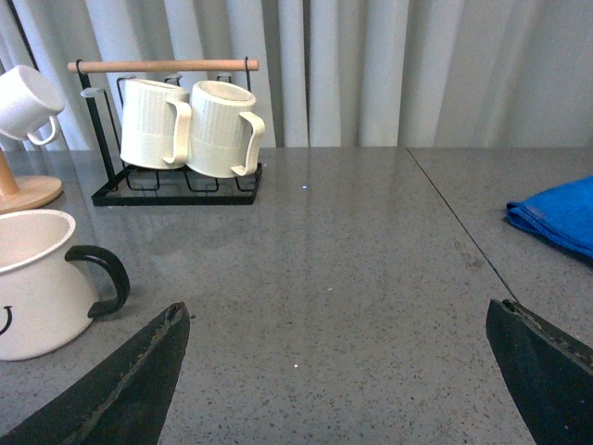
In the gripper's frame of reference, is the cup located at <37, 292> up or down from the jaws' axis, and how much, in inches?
down: 4 inches
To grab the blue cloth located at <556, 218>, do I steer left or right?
right
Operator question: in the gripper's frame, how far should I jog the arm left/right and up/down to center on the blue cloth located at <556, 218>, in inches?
right: 12 inches, then down: 5 inches
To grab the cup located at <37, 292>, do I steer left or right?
left
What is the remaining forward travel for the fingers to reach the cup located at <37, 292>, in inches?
5 inches
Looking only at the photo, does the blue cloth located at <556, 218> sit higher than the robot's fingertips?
yes
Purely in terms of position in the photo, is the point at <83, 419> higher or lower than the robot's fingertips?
lower
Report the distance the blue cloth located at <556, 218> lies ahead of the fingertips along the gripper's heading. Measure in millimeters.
300 millimeters
